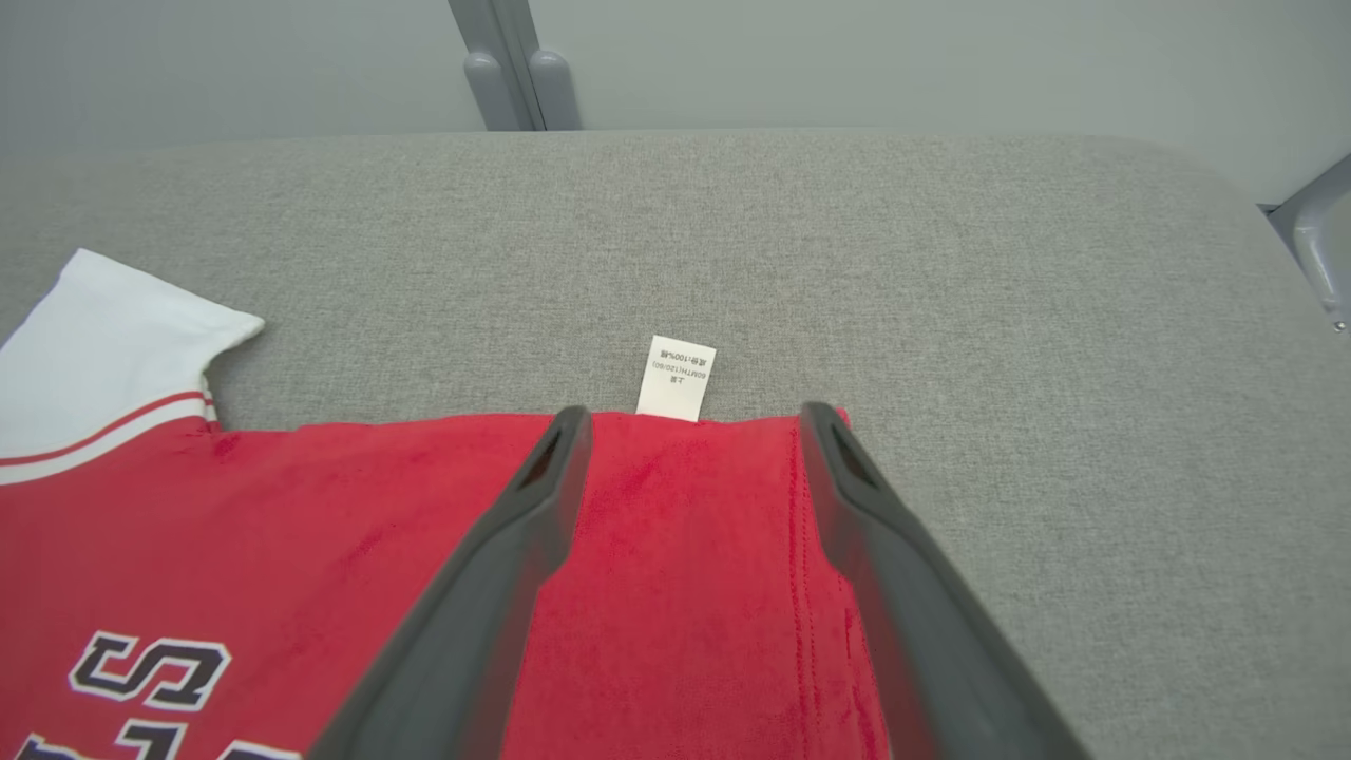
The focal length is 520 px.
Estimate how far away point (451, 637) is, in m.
0.062
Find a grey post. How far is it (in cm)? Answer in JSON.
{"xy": [517, 73], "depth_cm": 53.9}
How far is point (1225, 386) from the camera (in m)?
0.236
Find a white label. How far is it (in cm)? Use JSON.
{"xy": [677, 378], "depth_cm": 21.3}
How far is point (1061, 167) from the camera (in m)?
0.298
